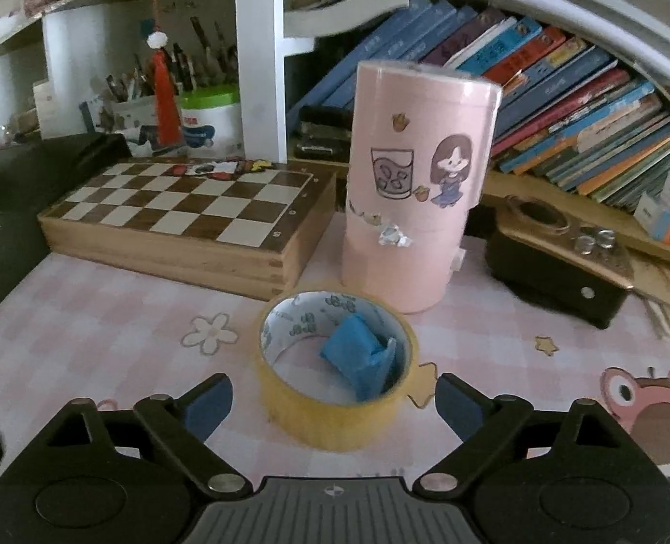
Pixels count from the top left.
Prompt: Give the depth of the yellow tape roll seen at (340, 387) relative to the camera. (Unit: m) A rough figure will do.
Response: 0.20

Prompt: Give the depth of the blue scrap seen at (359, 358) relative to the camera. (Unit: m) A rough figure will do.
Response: 0.19

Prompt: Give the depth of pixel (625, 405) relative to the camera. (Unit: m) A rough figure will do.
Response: 0.19

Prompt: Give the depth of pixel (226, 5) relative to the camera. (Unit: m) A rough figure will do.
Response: 0.48

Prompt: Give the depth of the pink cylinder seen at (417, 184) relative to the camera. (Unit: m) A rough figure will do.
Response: 0.19

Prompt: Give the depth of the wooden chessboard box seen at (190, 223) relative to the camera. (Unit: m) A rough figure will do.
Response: 0.25

